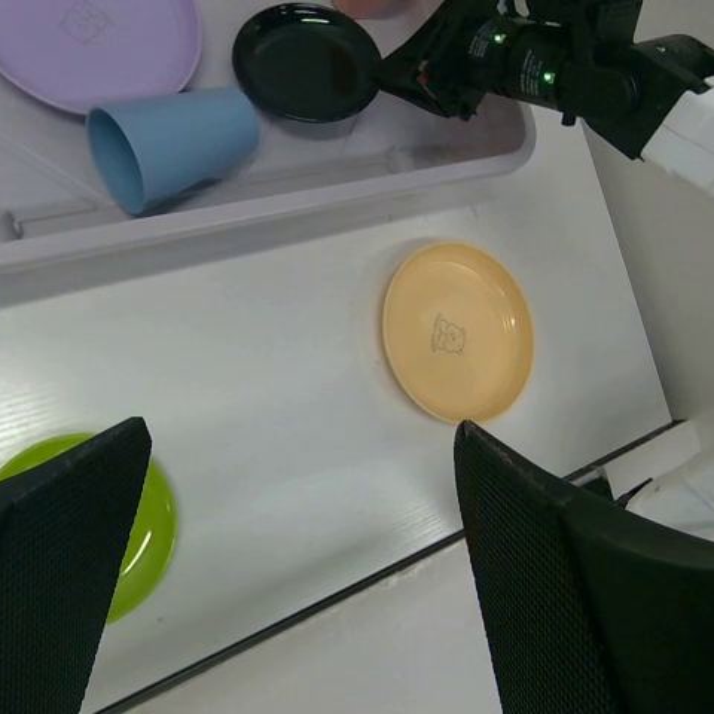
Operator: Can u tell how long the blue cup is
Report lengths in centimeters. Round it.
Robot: 14 cm, roughly.
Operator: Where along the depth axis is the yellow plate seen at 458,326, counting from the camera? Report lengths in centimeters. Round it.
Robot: That's 65 cm.
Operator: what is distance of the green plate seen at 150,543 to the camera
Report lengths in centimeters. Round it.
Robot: Approximately 48 cm.
